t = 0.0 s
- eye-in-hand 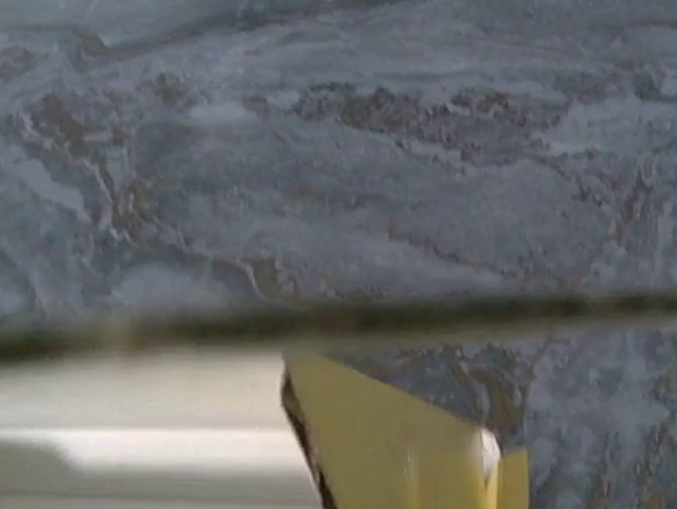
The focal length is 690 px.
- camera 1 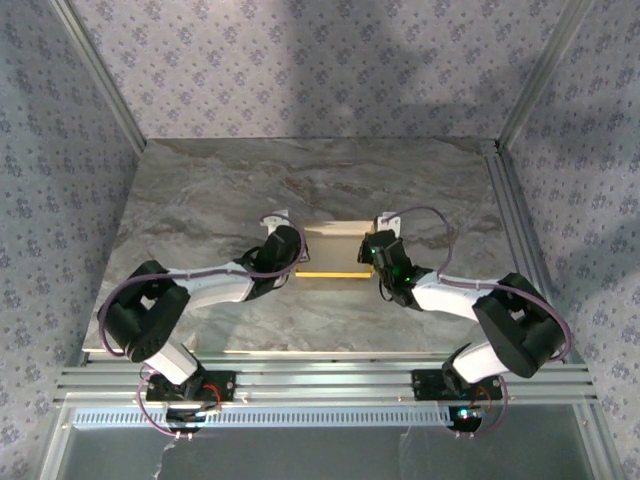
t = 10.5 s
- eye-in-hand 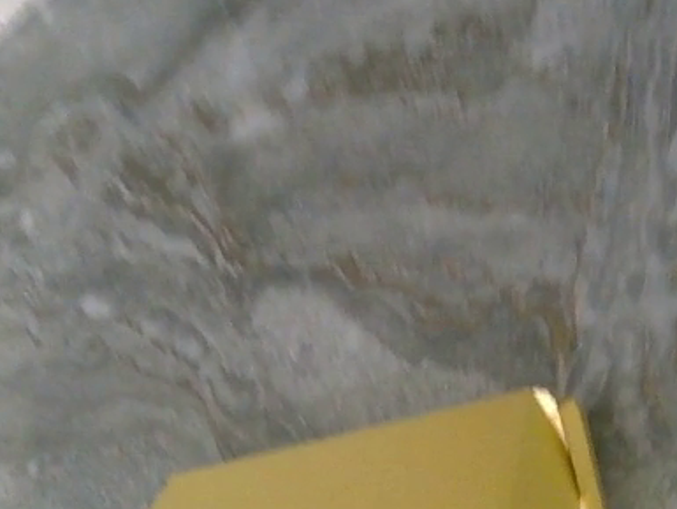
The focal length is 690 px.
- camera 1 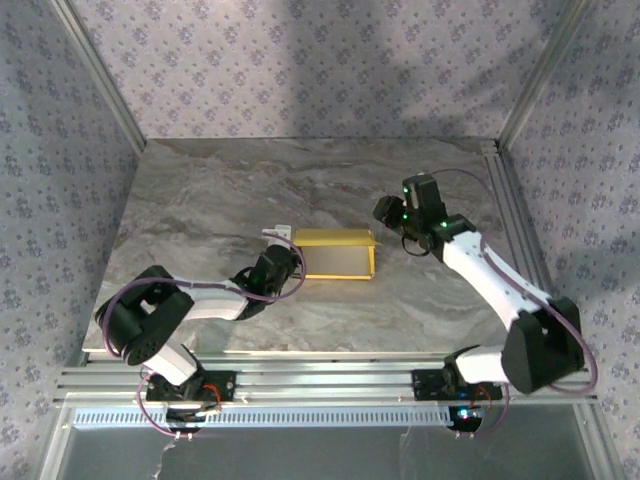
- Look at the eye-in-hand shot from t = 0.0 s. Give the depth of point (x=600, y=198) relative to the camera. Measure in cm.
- In camera coordinates, point (x=600, y=198) has a depth of 24.0 cm.
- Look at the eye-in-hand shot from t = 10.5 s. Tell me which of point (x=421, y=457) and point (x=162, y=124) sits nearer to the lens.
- Measured from the camera, the closer of point (x=421, y=457) and point (x=162, y=124) is point (x=421, y=457).
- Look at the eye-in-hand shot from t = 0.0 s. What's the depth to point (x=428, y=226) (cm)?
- The z-distance from the camera to point (x=428, y=226) is 25.3 cm.
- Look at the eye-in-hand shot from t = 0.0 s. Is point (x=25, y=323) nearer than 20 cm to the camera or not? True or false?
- False.
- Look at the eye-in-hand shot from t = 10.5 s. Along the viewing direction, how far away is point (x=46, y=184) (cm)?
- Point (x=46, y=184) is at a depth of 49.6 cm.
